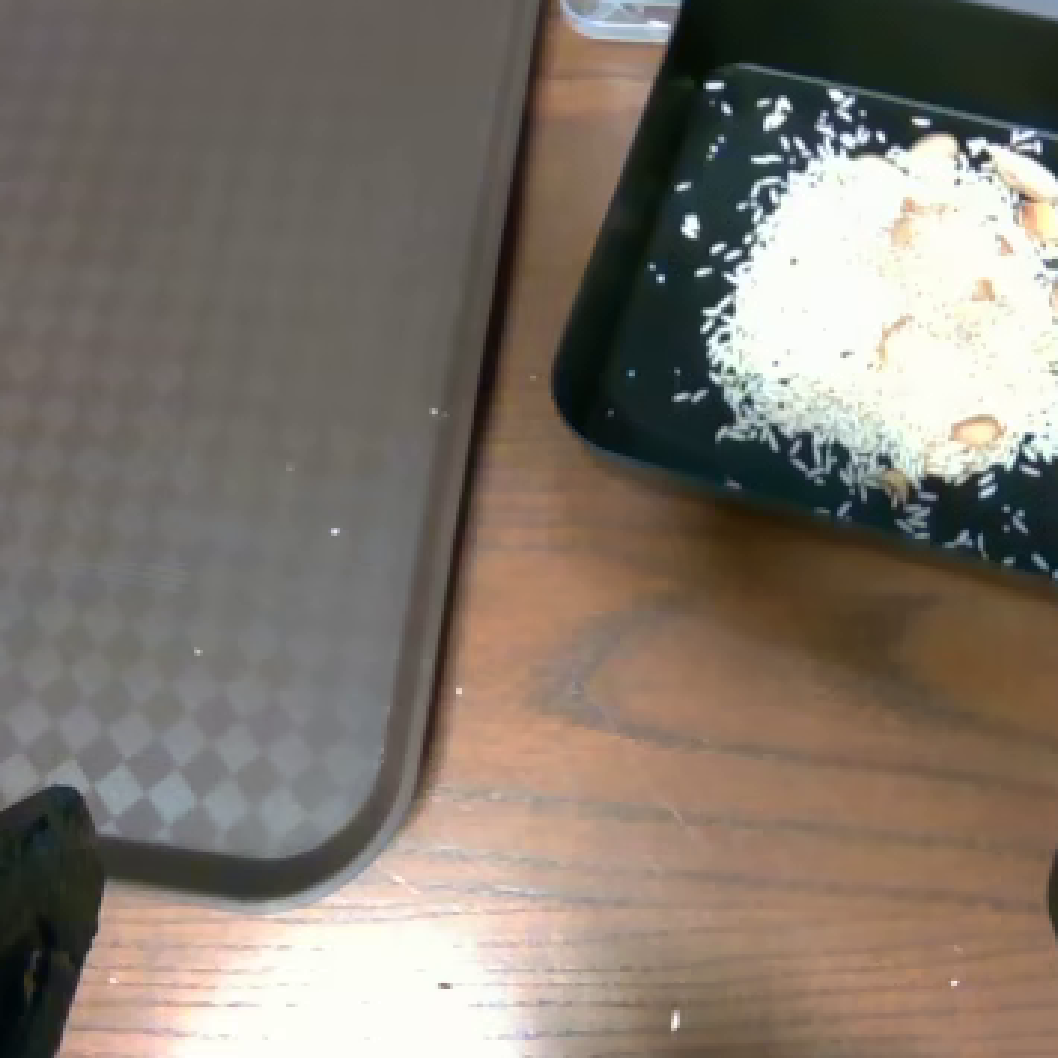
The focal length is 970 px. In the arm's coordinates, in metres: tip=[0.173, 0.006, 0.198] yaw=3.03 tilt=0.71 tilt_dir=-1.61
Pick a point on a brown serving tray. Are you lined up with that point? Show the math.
Brown serving tray: at (46, 442)
Where the gripper would land, going straight down: (608, 829)
Gap right in the picture ≈ -0.195 m
Gap up in the picture ≈ 0.128 m
Picture right, in the arm's axes = (cos(yaw), sin(yaw)) = (cos(3.03), sin(3.03)) = (-0.994, 0.111)
Picture up, in the arm's axes = (-sin(yaw), cos(yaw)) = (-0.111, -0.994)
Move = gap right × picture right + gap up × picture up = -0.195 × (-0.994, 0.111) + 0.128 × (-0.111, -0.994) = (0.180, -0.149) m
New position = tip + move = (0.173, 0.006) + (0.180, -0.149) = (0.353, -0.143) m
Length of the move = √(0.180² + (-0.149)²) = 0.234 m
Lined up (within 0.02 m)? 0.234 ≥ 0.02, so no
